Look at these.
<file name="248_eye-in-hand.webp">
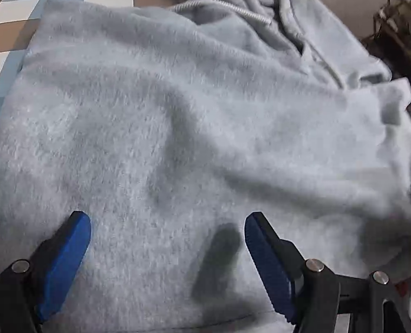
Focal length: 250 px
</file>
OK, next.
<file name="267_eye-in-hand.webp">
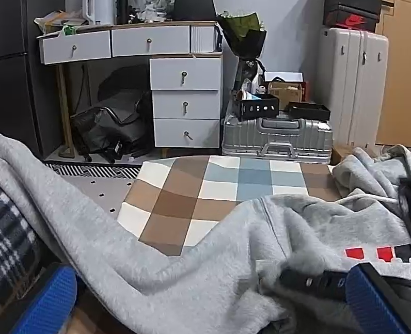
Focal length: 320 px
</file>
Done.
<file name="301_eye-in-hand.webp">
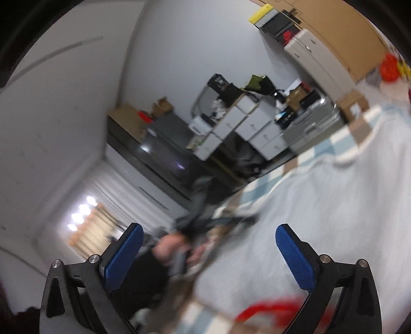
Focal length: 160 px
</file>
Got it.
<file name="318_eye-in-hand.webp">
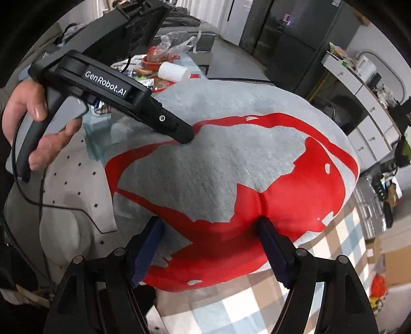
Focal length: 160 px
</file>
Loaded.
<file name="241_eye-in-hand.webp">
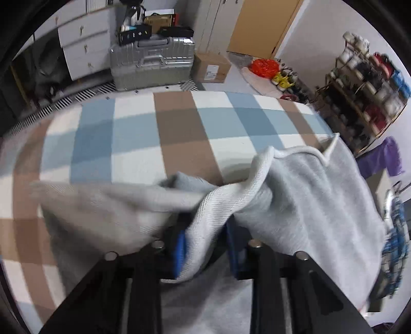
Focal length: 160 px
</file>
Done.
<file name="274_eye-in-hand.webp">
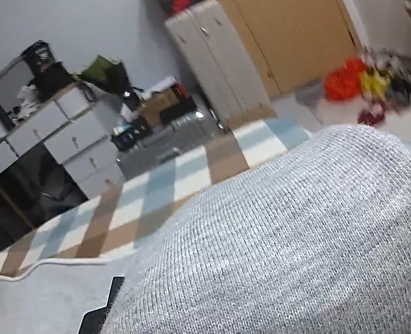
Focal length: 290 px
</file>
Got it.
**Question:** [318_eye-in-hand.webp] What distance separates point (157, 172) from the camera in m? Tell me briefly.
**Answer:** The camera is separated from point (157, 172) by 0.101 meters.

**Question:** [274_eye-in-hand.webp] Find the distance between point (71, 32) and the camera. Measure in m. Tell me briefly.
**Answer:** Point (71, 32) sits 1.560 meters from the camera.

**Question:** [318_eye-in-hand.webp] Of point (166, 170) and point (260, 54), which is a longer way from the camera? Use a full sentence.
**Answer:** Checking point (166, 170) against point (260, 54), the farther from the camera turns out to be point (260, 54).

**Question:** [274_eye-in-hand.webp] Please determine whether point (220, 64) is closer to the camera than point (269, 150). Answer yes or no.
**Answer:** No

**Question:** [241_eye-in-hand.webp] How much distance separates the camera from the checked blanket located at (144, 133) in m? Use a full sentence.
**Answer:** Relative to the camera, the checked blanket located at (144, 133) sits at a depth of 0.163 meters.

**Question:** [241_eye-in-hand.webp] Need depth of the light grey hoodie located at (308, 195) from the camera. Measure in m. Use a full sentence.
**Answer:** The z-distance from the camera to the light grey hoodie located at (308, 195) is 0.144 meters.

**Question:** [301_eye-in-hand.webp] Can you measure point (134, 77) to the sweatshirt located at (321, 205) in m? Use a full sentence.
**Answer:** The straight-line distance between point (134, 77) and the sweatshirt located at (321, 205) is 2.621 meters.

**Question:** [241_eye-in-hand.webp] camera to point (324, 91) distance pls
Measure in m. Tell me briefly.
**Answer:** Looking through the camera, point (324, 91) is about 0.934 meters away.

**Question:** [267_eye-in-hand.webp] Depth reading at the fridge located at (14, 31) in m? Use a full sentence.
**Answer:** The distance from the camera to the fridge located at (14, 31) is 1.327 meters.

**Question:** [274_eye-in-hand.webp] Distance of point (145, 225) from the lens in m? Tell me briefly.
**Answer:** The z-distance from the camera to point (145, 225) is 0.428 meters.

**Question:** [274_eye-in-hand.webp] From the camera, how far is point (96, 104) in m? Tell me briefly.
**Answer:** Measured from the camera, point (96, 104) is 1.443 meters away.

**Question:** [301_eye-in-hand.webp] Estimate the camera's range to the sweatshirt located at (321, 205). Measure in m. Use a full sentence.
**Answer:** From where the picture was taken, the sweatshirt located at (321, 205) is about 0.196 meters away.

